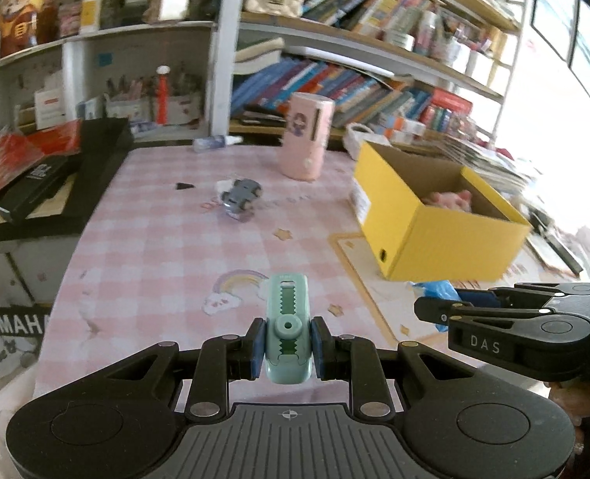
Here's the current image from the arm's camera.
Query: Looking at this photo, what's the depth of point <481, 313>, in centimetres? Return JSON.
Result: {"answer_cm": 13.9}
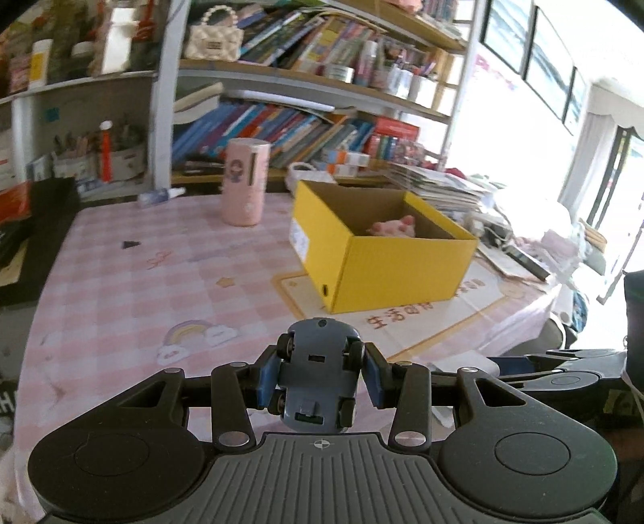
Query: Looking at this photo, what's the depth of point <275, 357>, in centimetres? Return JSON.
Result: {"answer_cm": 12.2}
